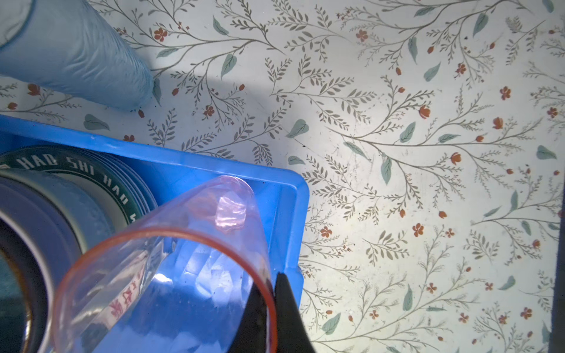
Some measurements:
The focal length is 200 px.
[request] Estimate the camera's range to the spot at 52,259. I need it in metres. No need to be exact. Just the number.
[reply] 0.13
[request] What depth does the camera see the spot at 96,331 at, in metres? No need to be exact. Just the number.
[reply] 0.08
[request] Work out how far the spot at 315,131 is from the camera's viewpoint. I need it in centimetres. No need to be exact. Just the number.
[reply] 26
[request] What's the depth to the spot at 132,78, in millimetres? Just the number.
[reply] 210
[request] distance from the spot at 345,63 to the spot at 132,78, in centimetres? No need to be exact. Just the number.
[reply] 25
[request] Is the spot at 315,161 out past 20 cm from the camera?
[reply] Yes
